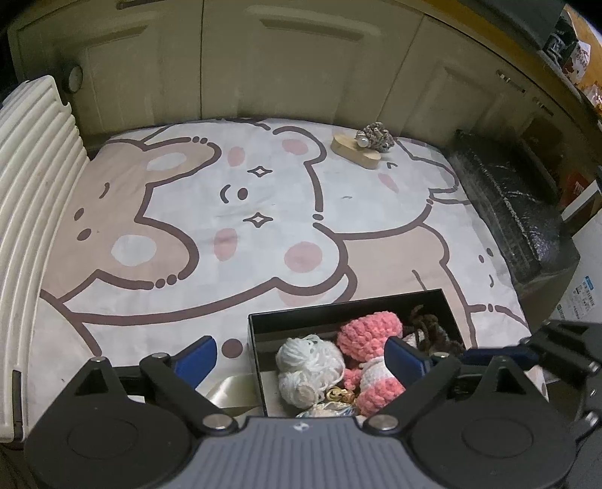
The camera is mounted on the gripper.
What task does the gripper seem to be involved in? It seems to be picking up or placing soft yarn items at an open box.
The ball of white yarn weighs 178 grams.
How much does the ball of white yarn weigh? The ball of white yarn weighs 178 grams.
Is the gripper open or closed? It is open.
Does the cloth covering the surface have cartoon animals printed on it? Yes, it does.
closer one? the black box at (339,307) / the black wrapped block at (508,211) black box
